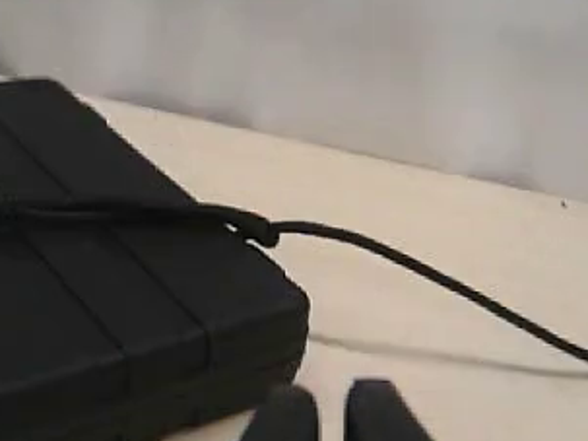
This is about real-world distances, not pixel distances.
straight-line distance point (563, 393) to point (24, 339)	283 millimeters
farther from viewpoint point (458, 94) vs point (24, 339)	point (458, 94)
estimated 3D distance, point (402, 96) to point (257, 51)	114 millimeters
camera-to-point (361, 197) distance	669 millimeters
